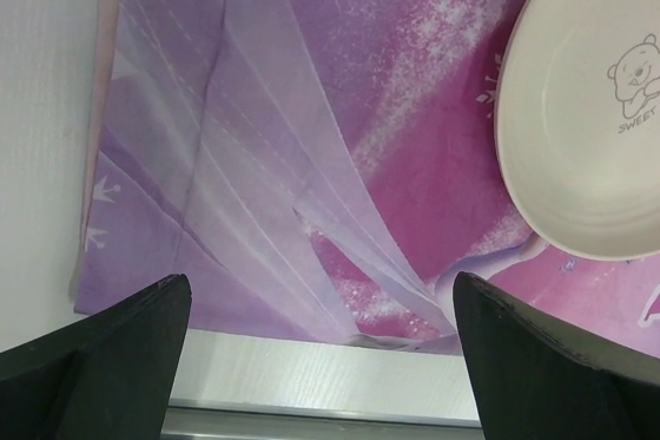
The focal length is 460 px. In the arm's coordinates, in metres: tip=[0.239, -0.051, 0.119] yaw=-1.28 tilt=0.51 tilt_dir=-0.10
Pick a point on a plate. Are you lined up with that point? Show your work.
Plate: pixel (592, 119)
Going straight down, the gripper lands at: (281, 186)
Offset right in the image ≈ 0.174 m
Offset up in the image ≈ 0.029 m
Image right, in the arm's axes = (cos(yaw), sin(yaw)) = (cos(-1.28), sin(-1.28)) = (0.287, -0.958)
Image up, in the arm's axes = (-sin(yaw), cos(yaw)) = (0.958, 0.287)
Move = offset right × image right + offset up × image up = 0.174 × (0.287, -0.958) + 0.029 × (0.958, 0.287) = (0.078, -0.158) m
New position = tip + move = (0.239, -0.051) + (0.078, -0.158) = (0.317, -0.209) m
Length of the move = √(0.078² + (-0.158)²) = 0.176 m
Lined up (within 0.02 m)? 0.176 ≥ 0.02, so no
